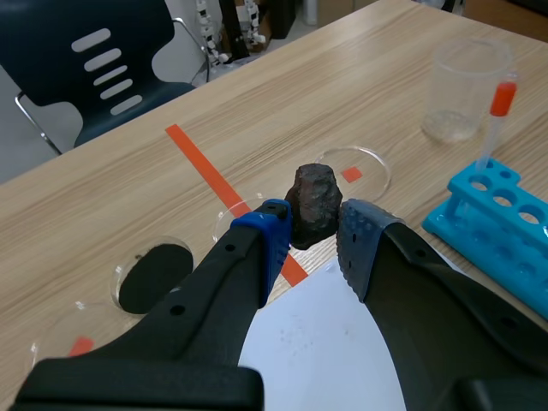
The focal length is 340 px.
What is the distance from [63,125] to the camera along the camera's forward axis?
103.9cm

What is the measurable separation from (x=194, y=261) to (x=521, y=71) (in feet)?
1.72

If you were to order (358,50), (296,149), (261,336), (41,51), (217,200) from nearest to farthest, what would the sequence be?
(261,336) < (217,200) < (296,149) < (358,50) < (41,51)

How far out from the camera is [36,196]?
0.44 metres

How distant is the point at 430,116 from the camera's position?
0.41 meters

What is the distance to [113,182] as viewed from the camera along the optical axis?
44.3 centimetres

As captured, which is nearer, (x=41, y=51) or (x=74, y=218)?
(x=74, y=218)

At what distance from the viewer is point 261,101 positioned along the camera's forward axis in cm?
51.2

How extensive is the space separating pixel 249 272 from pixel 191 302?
3.1 cm

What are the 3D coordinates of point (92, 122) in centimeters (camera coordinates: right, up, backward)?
(-56.6, 27.6, -102.6)

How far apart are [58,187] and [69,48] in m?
0.61

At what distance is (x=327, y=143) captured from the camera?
43.9 cm

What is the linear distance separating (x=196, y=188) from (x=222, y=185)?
0.03 metres

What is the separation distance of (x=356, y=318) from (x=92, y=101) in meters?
1.02

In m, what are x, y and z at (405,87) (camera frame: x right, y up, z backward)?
(0.188, 0.182, -0.491)

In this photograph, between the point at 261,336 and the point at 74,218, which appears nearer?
the point at 261,336

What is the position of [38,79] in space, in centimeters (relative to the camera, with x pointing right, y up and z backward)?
(-59.2, 33.0, -82.8)

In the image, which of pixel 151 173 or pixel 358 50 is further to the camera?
pixel 358 50

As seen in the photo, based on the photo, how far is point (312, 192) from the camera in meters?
0.14

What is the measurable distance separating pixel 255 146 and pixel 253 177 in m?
0.06

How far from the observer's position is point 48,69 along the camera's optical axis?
0.84 metres

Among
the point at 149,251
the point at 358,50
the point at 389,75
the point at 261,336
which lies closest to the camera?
the point at 261,336

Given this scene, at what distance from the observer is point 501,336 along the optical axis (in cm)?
6.7
